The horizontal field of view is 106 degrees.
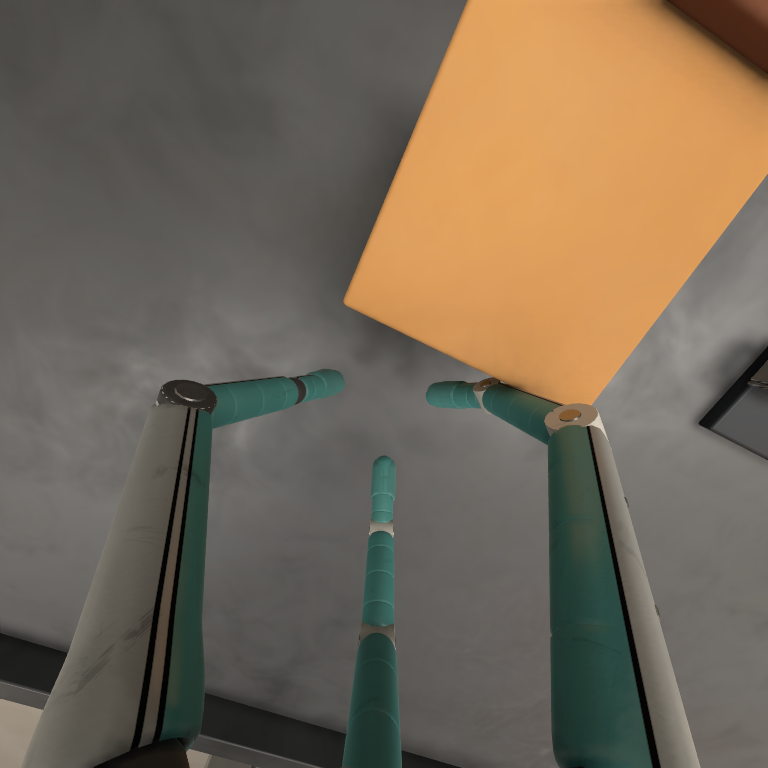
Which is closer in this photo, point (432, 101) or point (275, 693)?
point (432, 101)

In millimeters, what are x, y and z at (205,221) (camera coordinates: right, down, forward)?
(-107, -98, 173)

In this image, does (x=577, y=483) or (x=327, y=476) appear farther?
(x=327, y=476)

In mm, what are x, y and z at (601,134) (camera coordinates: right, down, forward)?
(68, -78, 90)

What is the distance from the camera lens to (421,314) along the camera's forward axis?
0.108 meters

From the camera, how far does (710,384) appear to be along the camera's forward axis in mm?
200

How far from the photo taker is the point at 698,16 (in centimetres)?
8.0

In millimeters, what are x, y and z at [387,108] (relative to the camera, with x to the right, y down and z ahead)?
(2, -148, 155)

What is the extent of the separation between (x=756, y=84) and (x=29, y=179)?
1.082 feet

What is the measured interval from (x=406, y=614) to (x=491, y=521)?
130 mm

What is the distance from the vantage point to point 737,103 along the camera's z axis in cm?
8.8

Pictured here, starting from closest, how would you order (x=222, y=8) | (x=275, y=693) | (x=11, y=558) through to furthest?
(x=222, y=8) → (x=11, y=558) → (x=275, y=693)

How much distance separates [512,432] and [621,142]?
6.59 inches

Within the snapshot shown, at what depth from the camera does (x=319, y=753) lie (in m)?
0.315

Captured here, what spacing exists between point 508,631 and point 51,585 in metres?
0.436

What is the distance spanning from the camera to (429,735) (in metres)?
0.336

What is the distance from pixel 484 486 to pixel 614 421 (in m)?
0.105

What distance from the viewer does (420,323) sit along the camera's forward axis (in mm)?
109

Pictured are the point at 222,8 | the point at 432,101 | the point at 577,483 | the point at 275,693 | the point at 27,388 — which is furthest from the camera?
the point at 275,693

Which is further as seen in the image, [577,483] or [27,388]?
[27,388]

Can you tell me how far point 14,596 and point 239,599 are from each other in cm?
21.7

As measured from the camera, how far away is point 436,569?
0.841 feet

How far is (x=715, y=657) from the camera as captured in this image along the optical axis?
0.286m
